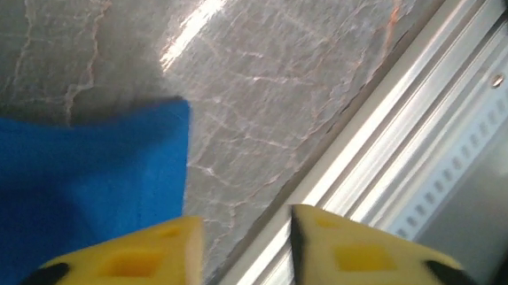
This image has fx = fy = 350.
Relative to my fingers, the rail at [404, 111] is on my right.
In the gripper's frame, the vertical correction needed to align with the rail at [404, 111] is 2.3 cm down.
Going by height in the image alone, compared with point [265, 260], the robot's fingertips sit higher.
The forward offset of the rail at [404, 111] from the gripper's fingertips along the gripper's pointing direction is 10.6 cm.
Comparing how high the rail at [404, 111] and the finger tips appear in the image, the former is higher.
